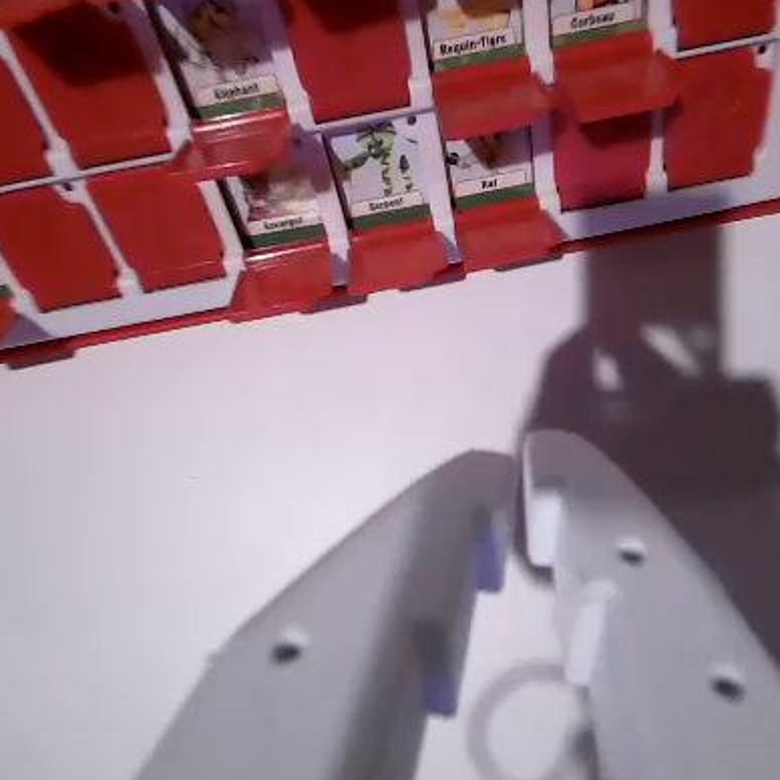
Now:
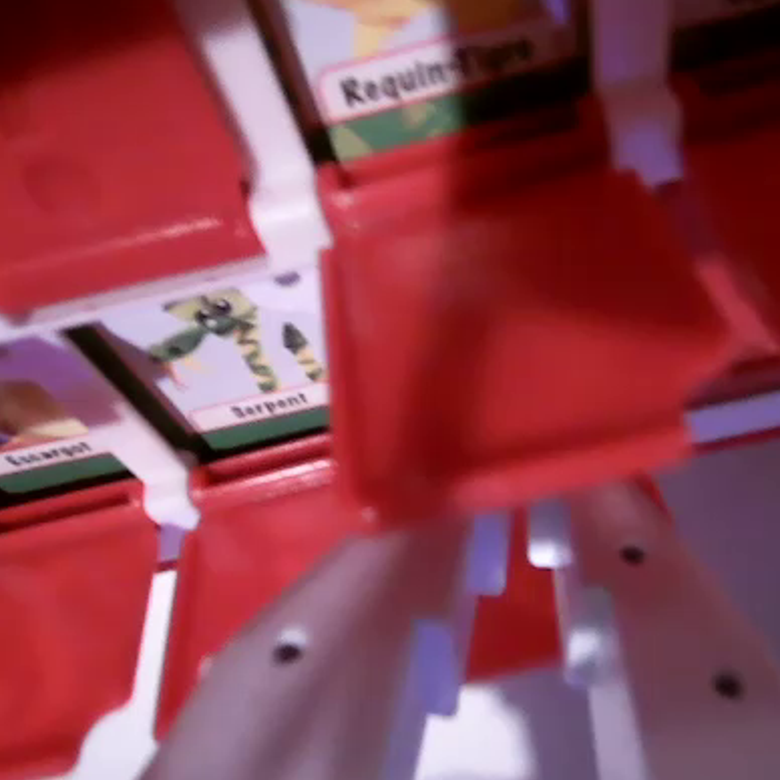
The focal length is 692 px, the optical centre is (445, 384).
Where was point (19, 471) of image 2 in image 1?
[266, 233]
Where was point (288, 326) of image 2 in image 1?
[403, 156]
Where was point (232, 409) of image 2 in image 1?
[369, 204]
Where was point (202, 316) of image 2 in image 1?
[370, 146]
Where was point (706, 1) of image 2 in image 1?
[563, 26]
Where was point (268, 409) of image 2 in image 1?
[385, 206]
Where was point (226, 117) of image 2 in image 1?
[406, 50]
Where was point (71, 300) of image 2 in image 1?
[339, 116]
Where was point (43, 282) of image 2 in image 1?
[332, 107]
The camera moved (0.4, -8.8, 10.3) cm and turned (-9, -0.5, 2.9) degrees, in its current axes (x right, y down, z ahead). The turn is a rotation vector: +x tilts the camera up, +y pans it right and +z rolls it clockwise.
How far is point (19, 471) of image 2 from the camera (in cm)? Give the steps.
In image 1: (266, 233)
Lens distortion: small
Without the rotation = (266, 233) rotated by (9, 0.5, -2.9) degrees = (254, 124)
Shift in y = 124 - 471 = -347 px
Pixels from centre = 124 - 384 = -260 px
Depth = (focal length * move down - pixels from centre * move ahead) / shift = (692 * (-8.8) - (-260) * 10.3) / (-347) = (-6089.6 - (-2678)) / (-347) = -3411.6 / (-347) = 9.8 cm
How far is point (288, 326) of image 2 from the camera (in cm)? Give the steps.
In image 1: (403, 156)
Lens distortion: small
Without the rotation = (403, 156) rotated by (9, 0.5, -2.9) degrees = (391, 31)
Shift in y = 31 - 326 = -295 px
Pixels from centre = 31 - 384 = -353 px
Depth = (focal length * move down - pixels from centre * move ahead) / shift = (692 * (-8.8) - (-353) * 10.3) / (-295) = (-6089.6 - (-3635.9)) / (-295) = -2453.7 / (-295) = 8.3 cm
